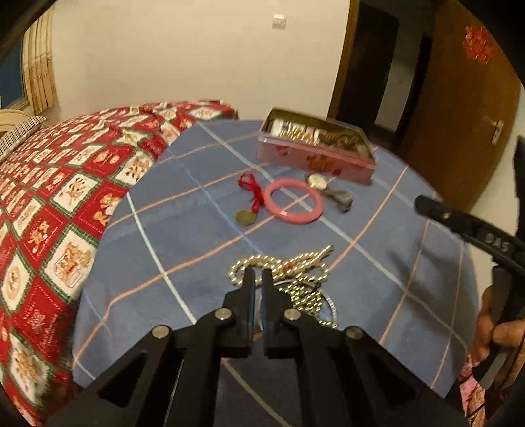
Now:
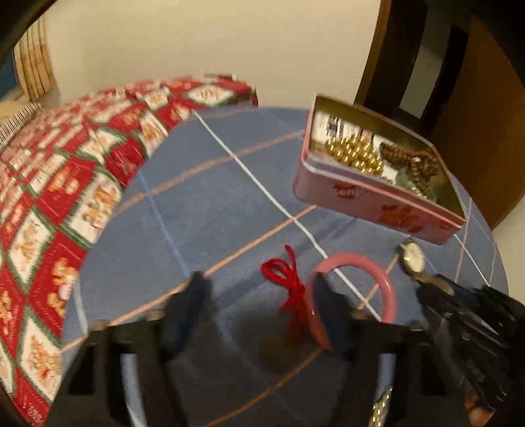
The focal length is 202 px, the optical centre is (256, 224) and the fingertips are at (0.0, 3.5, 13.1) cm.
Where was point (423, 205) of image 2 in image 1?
[335, 154]
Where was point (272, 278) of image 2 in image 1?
[243, 186]
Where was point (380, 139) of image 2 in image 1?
[319, 131]
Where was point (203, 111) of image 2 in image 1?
[202, 122]
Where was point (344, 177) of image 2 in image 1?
[280, 143]
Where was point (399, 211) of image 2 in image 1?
[319, 159]
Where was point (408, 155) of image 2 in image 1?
[335, 136]
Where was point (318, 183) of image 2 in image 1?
[267, 148]
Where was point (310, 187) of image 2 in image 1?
[264, 151]
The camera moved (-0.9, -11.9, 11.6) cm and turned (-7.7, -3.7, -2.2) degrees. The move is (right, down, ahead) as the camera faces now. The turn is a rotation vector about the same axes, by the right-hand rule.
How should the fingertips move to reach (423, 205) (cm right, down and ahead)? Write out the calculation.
In image 1: (335, 154)
Lens distortion: too large to triangulate
Depth by eye ≈ 13.3 cm
Right of the camera ≈ 14.9 cm
Down from the camera ≈ -1.6 cm
Offset = (right, down, depth) - fingertips = (14.9, -1.6, 13.3) - (0.0, 3.5, 13.1) = (14.9, -5.1, 0.2) cm
Would the fingertips close on that exact spot? no
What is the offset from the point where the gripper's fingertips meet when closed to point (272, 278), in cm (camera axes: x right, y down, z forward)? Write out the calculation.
In image 1: (243, 186)
Lens distortion: small
Corrected for the turn = (243, 186) rotated by (7.7, 3.7, 2.2) degrees = (258, 157)
Parallax in y = 157 - 278 = -121 px
Pixels from centre = 157 - 224 = -67 px
Depth = (focal length × move down - pixels from centre × move ahead) / parallax = (202 × (-11.9) - (-67) × 11.6) / (-121) = (-2403.8 - (-777.2)) / (-121) = -1626.6 / (-121) = 13.4 cm
Right of the camera ≈ 1.1 cm
Down from the camera ≈ 3.8 cm
Offset = (right, down, depth) - fingertips = (1.1, 3.8, 13.4) - (0.0, 3.5, 13.1) = (1.1, 0.3, 0.3) cm
Would the fingertips close on that exact spot? yes
